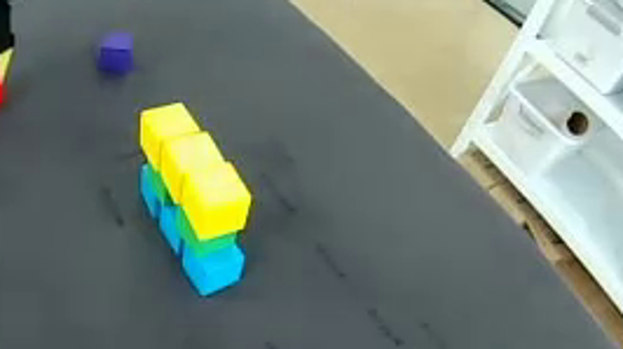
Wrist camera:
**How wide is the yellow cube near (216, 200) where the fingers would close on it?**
Around 1.6 inches

